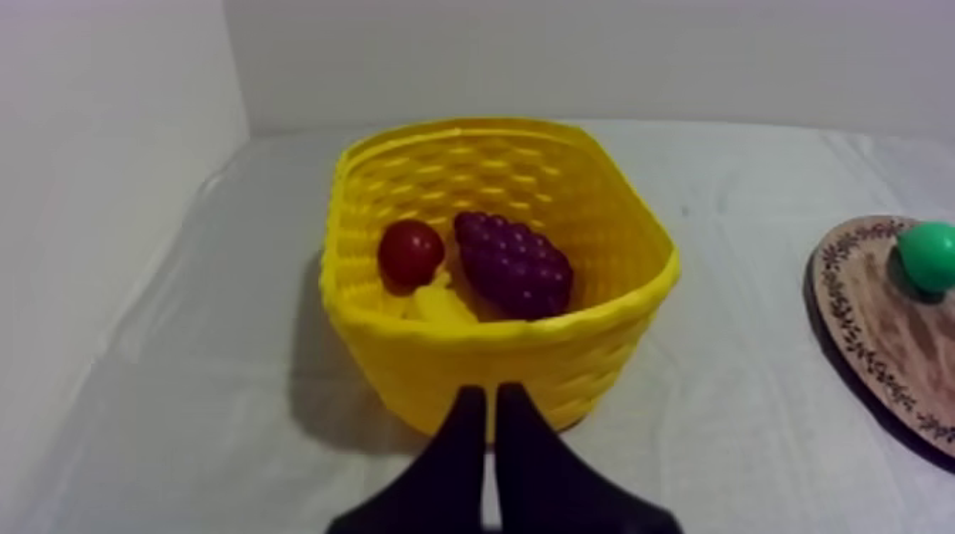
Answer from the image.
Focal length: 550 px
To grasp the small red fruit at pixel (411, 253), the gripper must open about 2.0 inches.
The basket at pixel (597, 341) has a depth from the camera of 10.2 inches.
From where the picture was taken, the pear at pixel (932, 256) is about 14.2 inches away.
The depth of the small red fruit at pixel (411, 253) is 16.3 inches.
